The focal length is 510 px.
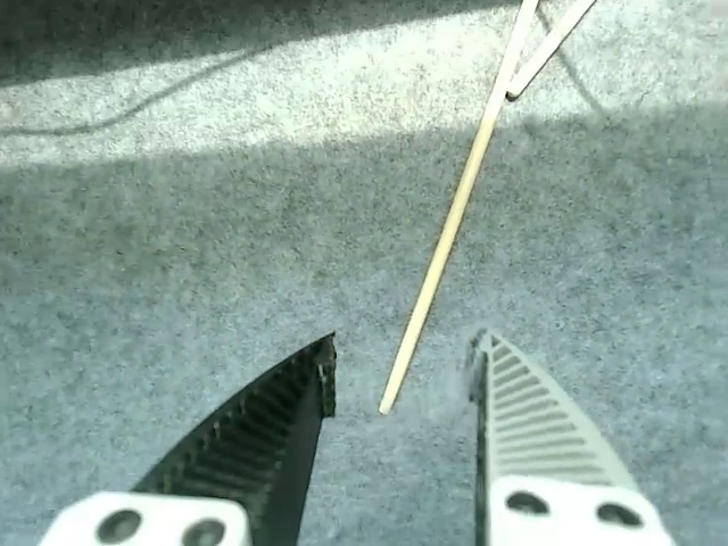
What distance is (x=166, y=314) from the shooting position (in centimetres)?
21.3

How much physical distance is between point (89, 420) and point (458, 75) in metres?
0.207

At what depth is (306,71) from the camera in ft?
0.686

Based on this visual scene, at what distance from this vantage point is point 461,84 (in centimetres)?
20.6

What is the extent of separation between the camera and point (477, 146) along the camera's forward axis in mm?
204

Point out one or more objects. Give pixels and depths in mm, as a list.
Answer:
- grey carpet (172,286): 213 mm
- loose chopstick (454,222): 204 mm

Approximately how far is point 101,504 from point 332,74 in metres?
0.178

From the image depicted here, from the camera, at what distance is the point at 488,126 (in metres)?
0.205

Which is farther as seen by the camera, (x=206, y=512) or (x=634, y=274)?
(x=634, y=274)

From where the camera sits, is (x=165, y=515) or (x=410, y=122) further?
(x=410, y=122)

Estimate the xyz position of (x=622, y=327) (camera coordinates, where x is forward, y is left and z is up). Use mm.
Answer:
(204, -102, -21)

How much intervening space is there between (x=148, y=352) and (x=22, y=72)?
129 mm

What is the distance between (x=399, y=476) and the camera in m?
0.208

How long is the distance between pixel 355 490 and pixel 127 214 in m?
0.147

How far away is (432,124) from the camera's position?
8.14 inches

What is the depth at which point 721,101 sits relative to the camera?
7.93 inches

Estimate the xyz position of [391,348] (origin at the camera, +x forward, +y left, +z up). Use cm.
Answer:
(20.8, -1.1, -3.1)
